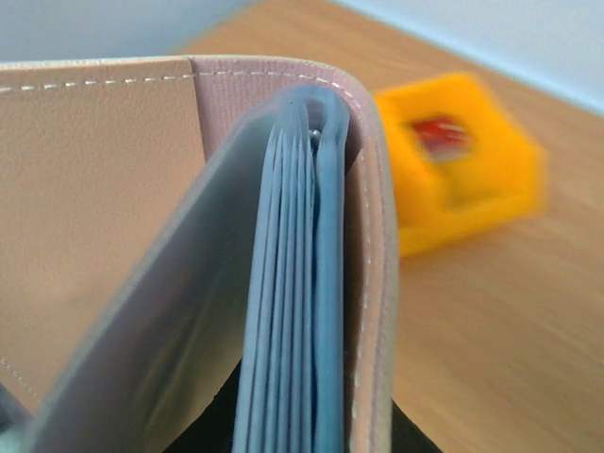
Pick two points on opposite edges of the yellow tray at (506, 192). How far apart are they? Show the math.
Actual span ≈ 18.9 cm
Edges: (439, 77), (478, 231)
Apparent span = sqrt((478 - 439)^2 + (231 - 77)^2) = 159 px
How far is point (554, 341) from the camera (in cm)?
35.1
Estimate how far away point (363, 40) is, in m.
0.61
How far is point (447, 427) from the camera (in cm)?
31.9
